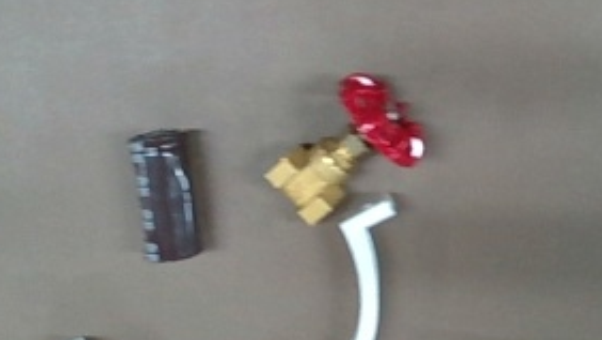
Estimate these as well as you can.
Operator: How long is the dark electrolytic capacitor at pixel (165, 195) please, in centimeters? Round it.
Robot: ~6 centimeters
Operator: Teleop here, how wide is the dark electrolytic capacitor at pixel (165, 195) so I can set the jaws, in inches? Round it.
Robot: ~1 inch
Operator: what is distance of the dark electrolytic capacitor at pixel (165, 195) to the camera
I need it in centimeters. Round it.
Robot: ~40 centimeters
